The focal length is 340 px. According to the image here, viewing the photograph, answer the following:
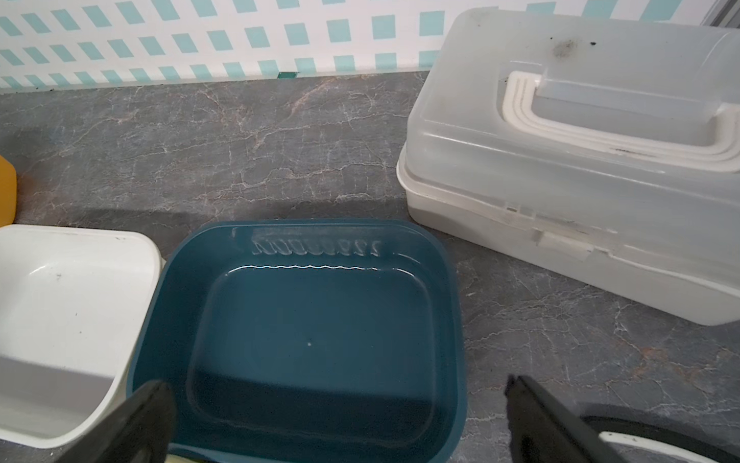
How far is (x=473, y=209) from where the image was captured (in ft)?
0.90

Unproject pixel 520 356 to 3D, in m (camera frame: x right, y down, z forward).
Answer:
(0.118, 0.092, 0.293)

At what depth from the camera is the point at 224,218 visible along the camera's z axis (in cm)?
37.9

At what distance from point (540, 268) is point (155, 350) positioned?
33.3cm

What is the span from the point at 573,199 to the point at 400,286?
15.0 cm

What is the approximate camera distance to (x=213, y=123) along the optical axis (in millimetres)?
448

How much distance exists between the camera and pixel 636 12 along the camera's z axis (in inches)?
15.76

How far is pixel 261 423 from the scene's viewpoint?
28.3cm

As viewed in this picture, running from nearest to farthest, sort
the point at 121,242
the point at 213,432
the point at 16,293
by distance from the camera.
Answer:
the point at 213,432, the point at 121,242, the point at 16,293

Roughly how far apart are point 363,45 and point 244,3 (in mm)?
165

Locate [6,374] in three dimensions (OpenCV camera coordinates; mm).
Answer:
(-374, 137, 322)

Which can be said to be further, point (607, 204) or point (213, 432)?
point (213, 432)

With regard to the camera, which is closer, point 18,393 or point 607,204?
point 607,204

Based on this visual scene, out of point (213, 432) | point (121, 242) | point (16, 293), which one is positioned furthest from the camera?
point (16, 293)

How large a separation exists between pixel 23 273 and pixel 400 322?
0.43 meters

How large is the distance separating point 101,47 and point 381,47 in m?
0.45

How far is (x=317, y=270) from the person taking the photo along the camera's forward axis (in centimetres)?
33.6

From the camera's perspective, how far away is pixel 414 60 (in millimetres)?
472

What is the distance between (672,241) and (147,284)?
0.44 m

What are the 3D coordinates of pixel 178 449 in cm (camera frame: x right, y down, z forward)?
(-12.8, 13.5, 22.3)

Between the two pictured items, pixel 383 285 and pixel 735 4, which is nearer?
pixel 383 285

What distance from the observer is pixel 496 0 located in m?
0.40

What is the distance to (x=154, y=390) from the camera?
0.285ft
